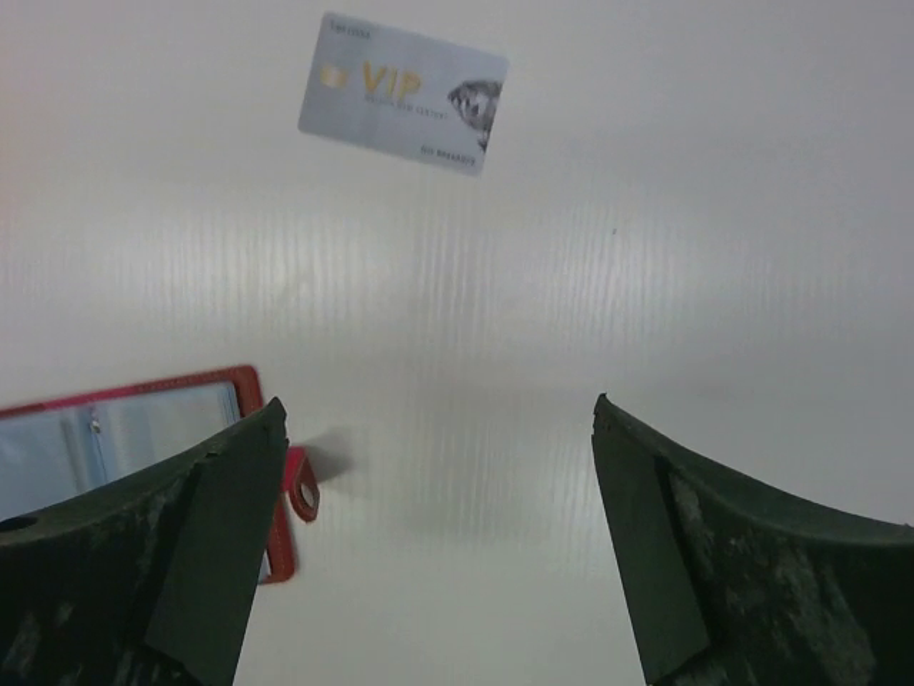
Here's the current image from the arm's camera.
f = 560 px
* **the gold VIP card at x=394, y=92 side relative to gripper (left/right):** left
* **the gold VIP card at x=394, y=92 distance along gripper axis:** 0.169 meters
